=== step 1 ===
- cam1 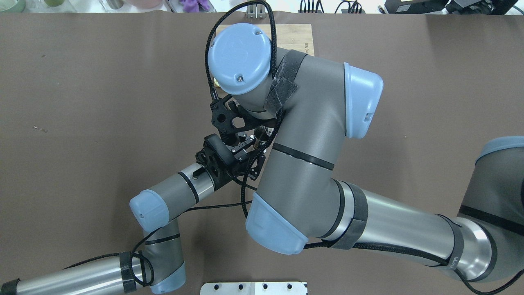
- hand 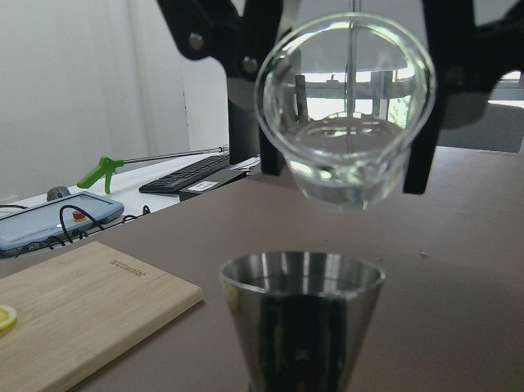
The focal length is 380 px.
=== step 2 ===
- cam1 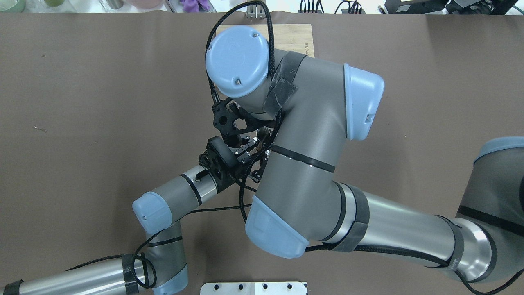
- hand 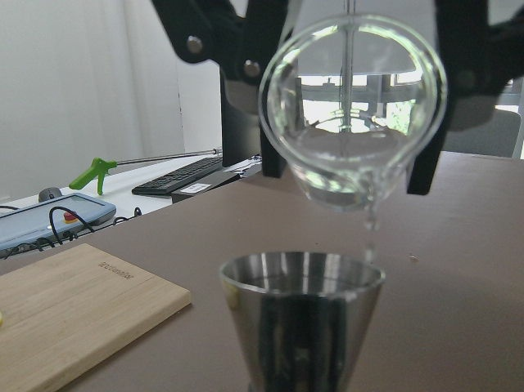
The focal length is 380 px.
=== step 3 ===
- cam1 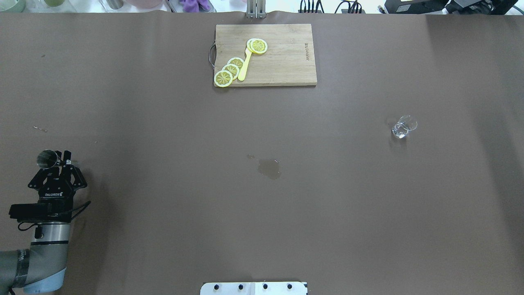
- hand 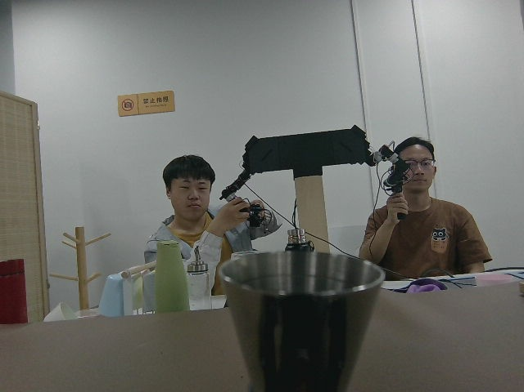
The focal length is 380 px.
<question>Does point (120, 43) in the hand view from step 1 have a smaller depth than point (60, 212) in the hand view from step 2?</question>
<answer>No</answer>
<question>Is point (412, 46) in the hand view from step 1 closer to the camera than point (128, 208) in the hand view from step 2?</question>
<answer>Yes</answer>
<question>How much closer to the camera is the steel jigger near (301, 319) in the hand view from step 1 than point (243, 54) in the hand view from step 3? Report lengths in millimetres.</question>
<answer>2643</answer>
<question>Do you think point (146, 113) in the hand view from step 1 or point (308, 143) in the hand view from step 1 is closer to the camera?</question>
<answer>point (308, 143) in the hand view from step 1</answer>
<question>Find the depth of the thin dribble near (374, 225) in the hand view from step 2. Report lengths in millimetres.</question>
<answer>658</answer>
